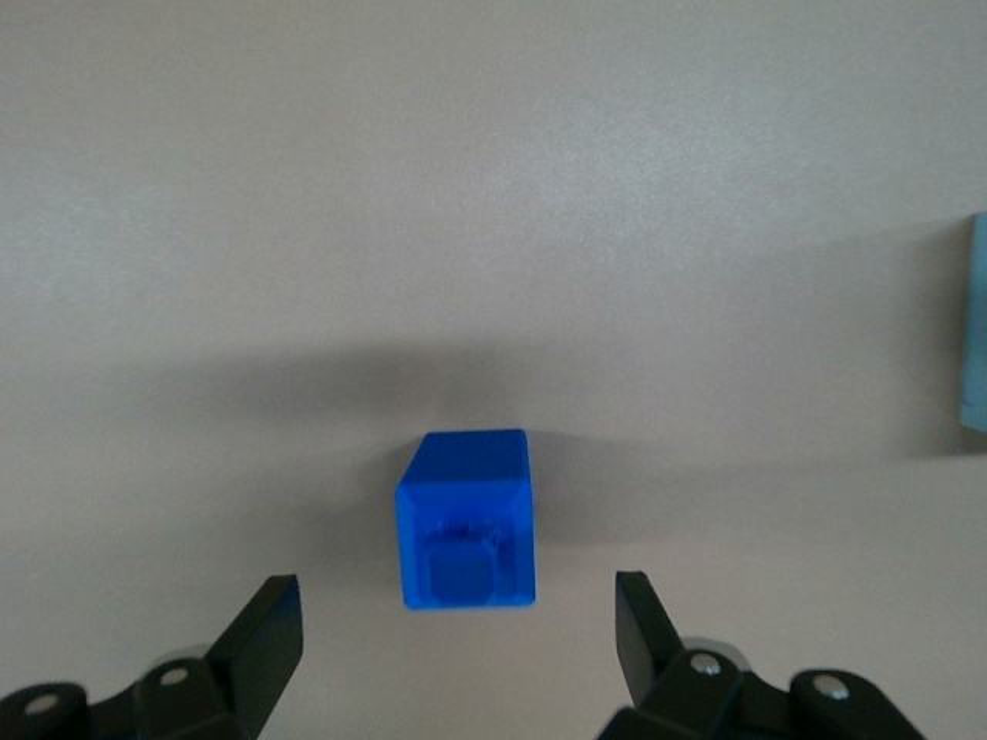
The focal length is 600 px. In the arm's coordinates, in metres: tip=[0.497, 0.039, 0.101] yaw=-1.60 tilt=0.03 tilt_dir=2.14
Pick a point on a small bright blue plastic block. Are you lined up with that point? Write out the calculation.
Small bright blue plastic block: at (464, 501)
Where the gripper would land: (474, 517)
Gap right in the image ≈ -0.002 m
Gap up in the image ≈ 0.005 m
Image right, in the arm's axes = (cos(yaw), sin(yaw)) = (cos(-1.60), sin(-1.60)) = (-0.029, -1.000)
Image up, in the arm's axes = (-sin(yaw), cos(yaw)) = (1.000, -0.029)
Move = gap right × image right + gap up × image up = -0.002 × (-0.029, -1.000) + 0.005 × (1.000, -0.029) = (0.005, 0.002) m
Target = tip + move = (0.497, 0.039) + (0.005, 0.002) = (0.502, 0.041) m
Length of the move = √(0.005² + 0.002²) = 0.005 m
Lined up (within 0.02 m)? 0.005 < 0.02, so yes
